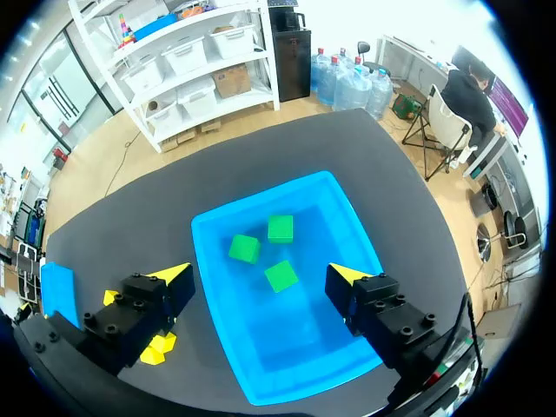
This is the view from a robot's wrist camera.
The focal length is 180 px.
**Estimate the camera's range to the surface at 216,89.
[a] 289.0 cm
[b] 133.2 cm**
[b]

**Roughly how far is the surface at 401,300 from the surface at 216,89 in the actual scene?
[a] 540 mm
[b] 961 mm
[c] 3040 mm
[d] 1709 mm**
[d]

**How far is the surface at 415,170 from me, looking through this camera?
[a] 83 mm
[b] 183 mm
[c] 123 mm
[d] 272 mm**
[d]

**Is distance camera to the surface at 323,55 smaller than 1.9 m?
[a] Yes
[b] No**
[a]

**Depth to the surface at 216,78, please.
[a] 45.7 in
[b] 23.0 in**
[a]

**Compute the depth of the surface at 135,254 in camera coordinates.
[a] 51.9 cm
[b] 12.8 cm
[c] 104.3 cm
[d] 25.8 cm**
[d]

